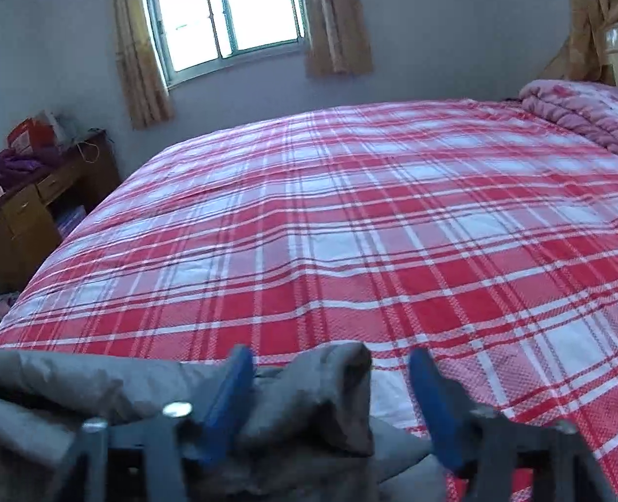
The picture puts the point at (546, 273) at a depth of 8 in.
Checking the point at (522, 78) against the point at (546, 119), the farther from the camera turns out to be the point at (522, 78).
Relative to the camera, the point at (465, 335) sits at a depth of 8 in.
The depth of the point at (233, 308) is 10 in.
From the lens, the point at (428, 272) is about 10 in away.
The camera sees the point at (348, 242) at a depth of 12 in.
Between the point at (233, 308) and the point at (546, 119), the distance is 43 in.
